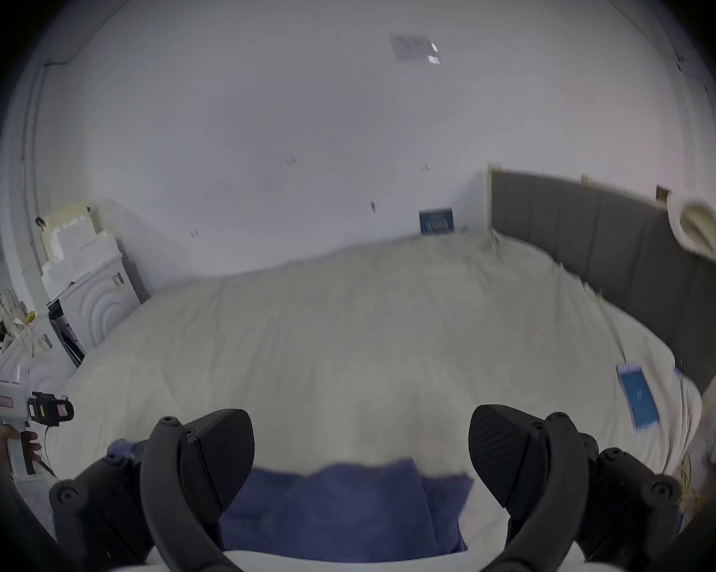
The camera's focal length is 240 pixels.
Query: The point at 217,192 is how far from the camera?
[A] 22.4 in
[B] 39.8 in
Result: [B]
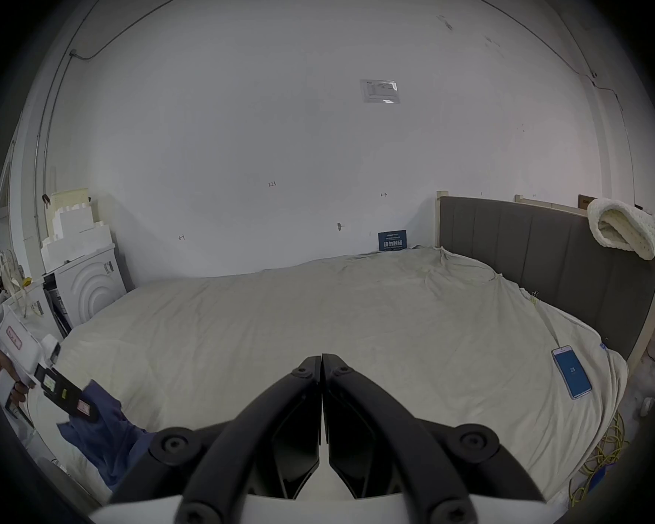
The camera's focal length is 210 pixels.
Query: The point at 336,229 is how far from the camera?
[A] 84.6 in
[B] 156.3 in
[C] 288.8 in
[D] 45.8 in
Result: [D]
